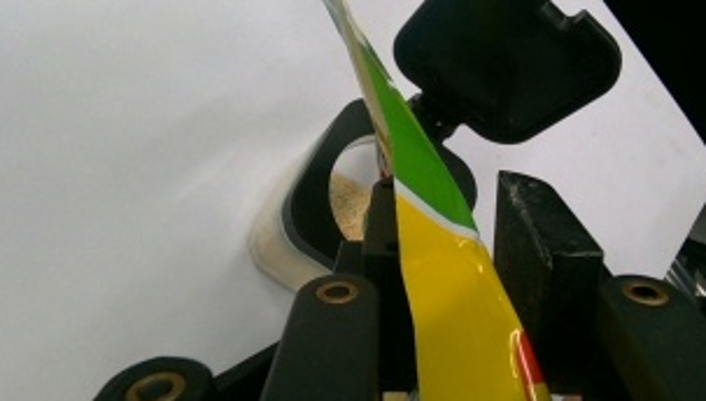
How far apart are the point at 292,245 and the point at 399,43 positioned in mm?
93

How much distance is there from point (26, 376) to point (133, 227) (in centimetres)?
7.3

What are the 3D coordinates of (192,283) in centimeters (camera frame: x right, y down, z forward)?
(-7.7, 4.0, 25.3)

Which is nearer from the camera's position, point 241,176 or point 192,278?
point 192,278

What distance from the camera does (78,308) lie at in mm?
233

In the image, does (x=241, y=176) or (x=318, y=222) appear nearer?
(x=318, y=222)

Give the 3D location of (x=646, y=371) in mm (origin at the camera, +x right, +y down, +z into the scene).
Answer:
(35, 20, 56)

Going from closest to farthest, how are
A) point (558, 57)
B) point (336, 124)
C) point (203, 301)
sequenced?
point (558, 57), point (336, 124), point (203, 301)

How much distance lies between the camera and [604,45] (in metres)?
0.170

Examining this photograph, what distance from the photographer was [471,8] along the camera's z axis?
181 millimetres

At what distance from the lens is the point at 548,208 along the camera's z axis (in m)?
0.090

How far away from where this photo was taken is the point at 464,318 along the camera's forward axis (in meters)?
0.077

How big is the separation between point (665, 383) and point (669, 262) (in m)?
0.405

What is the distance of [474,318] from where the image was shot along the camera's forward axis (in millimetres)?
77

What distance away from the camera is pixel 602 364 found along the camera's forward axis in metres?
0.074

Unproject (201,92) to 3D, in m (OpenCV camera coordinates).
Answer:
(-0.079, -0.057, 0.278)

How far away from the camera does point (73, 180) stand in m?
0.245

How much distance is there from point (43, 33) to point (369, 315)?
0.256 metres

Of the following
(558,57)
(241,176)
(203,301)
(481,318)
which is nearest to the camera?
(481,318)

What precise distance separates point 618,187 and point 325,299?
0.380m

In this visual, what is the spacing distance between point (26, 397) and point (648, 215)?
1.373 ft

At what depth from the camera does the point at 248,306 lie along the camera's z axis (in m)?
0.259

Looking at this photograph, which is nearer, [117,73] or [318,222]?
[318,222]
